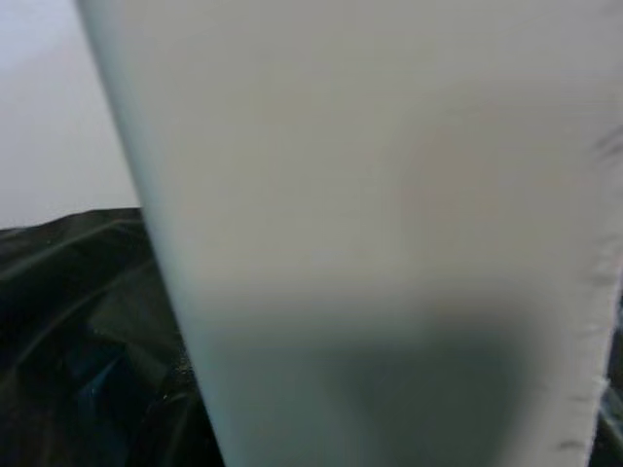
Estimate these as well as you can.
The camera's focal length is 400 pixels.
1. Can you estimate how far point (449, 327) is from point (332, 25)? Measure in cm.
4.7cm.
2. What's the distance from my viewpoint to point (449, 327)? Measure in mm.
62mm.
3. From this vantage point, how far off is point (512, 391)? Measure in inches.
2.5in.
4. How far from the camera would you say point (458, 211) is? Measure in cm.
5.5cm.
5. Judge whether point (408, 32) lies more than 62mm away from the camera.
No.
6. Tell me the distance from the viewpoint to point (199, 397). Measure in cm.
6.7cm.
